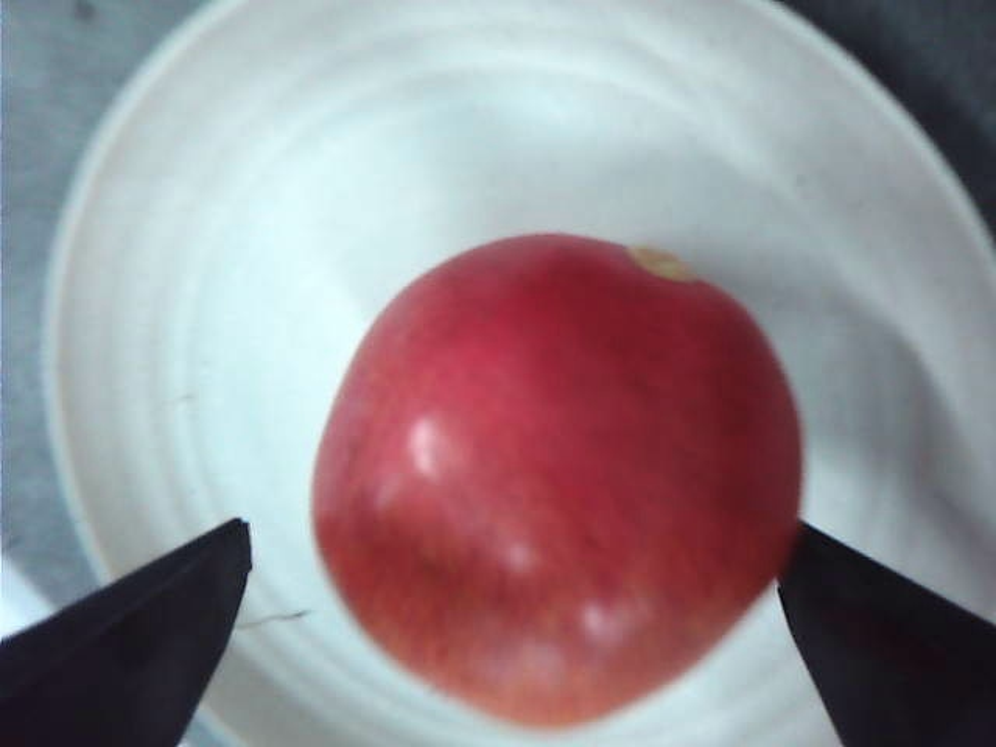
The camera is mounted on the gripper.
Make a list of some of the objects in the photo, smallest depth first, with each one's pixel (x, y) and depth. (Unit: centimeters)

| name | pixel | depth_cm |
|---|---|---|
| red pomegranate | [553, 472] | 9.0 |
| white bowl | [232, 229] | 16.2 |

